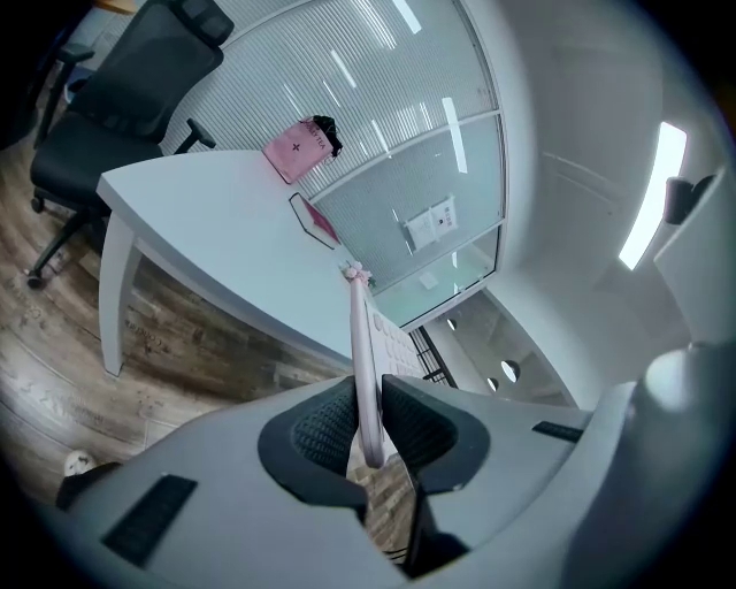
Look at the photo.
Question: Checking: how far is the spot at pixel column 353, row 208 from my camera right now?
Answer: 117.1 cm

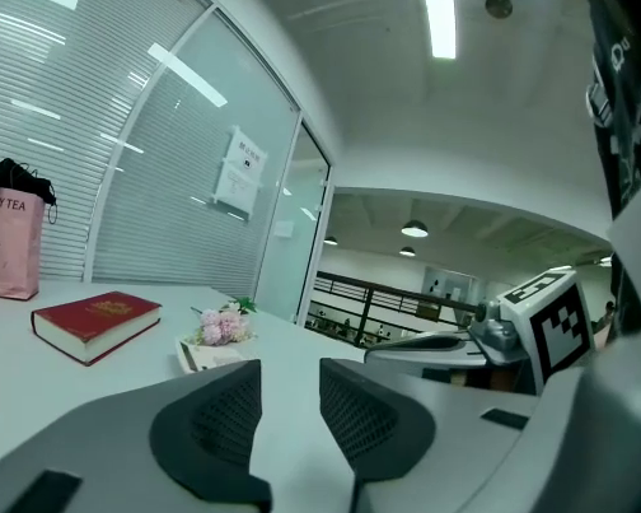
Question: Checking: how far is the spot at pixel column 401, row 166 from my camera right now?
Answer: 244.1 cm

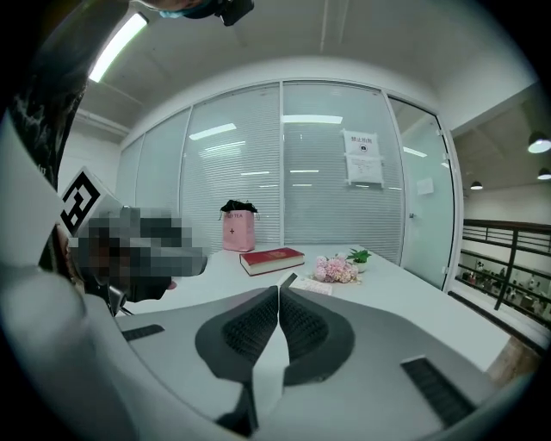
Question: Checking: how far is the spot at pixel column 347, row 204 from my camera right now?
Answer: 99.4 cm

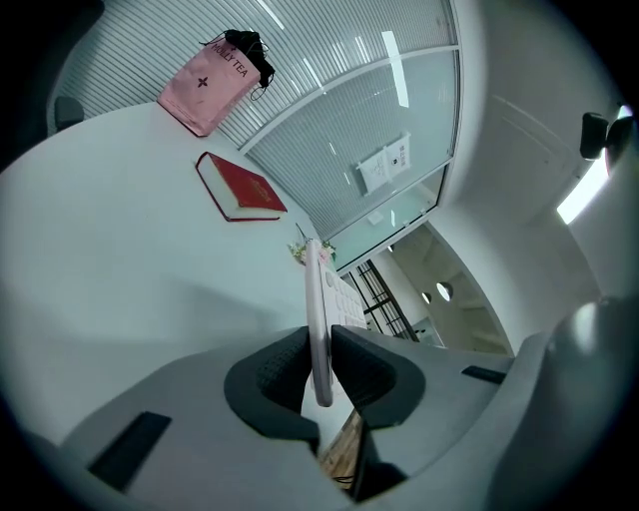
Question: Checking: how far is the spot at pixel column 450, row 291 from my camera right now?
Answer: 298.3 cm

